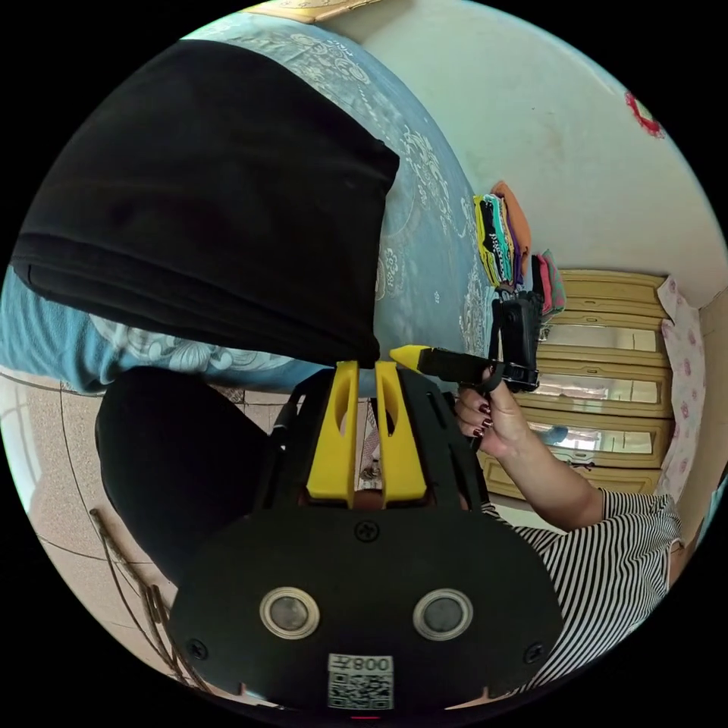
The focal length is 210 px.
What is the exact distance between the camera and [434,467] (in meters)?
0.068

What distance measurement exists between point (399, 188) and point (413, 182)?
87 mm

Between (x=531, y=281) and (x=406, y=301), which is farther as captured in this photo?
(x=531, y=281)

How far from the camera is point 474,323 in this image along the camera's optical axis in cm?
66.6

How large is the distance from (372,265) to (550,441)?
195.2 centimetres

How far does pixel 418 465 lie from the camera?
69mm

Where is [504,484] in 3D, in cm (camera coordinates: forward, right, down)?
(149.8, 121.2, 100.4)

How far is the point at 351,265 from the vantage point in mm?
211

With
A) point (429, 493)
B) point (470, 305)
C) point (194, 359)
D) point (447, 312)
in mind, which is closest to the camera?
point (429, 493)

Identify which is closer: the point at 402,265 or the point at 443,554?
the point at 443,554

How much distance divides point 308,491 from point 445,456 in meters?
0.050

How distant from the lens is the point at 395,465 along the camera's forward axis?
0.230 ft

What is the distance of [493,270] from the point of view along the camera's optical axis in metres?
0.870

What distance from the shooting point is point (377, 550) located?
0.141ft

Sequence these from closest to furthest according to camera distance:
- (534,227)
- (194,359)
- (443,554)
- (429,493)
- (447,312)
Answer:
1. (443,554)
2. (429,493)
3. (194,359)
4. (447,312)
5. (534,227)

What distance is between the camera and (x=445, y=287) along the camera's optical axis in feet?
1.519

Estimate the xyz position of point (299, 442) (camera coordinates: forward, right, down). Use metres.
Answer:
(0.076, -0.026, 0.027)

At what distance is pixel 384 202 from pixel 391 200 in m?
0.079

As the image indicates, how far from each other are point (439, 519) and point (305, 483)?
4.4 cm

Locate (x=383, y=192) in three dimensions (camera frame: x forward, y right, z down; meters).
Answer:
(0.226, 0.021, -0.238)

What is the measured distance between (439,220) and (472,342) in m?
0.395

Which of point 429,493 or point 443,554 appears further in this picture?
point 429,493

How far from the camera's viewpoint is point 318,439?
3.05 inches
